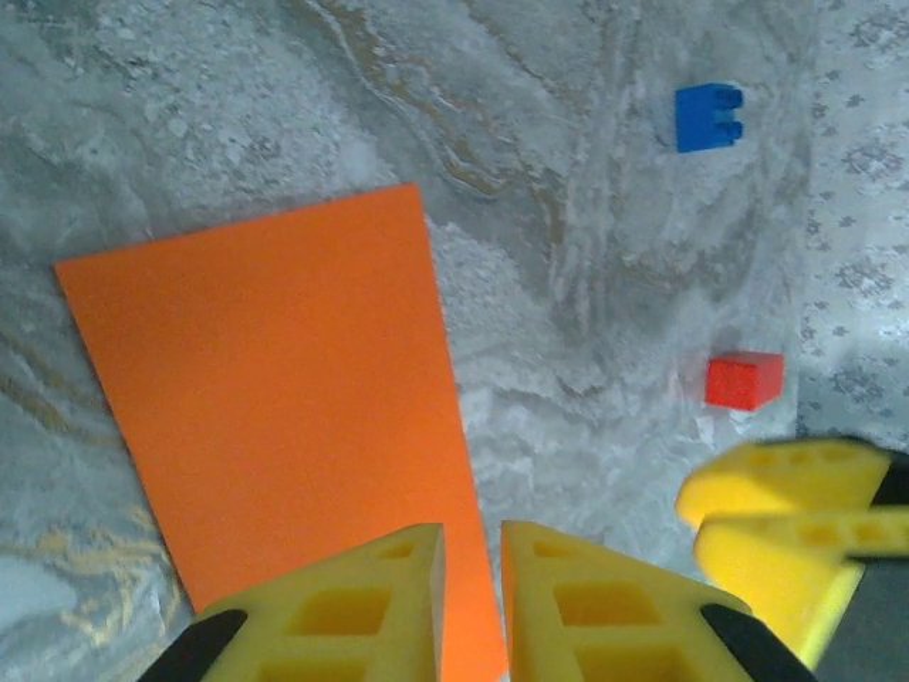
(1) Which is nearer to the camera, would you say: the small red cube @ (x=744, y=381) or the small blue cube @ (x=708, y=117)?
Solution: The nearer one is the small blue cube.
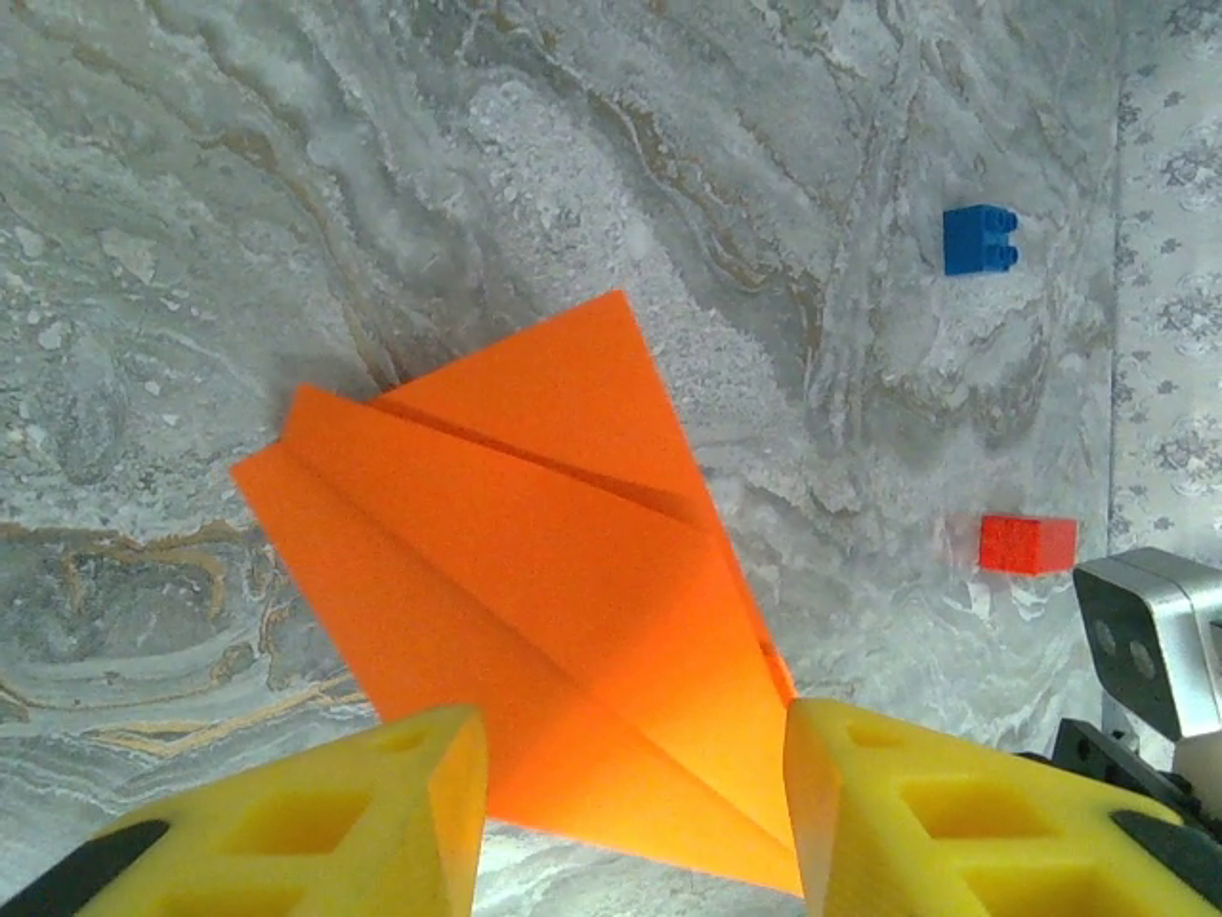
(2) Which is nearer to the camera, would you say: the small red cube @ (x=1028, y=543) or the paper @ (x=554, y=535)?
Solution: The nearer one is the paper.
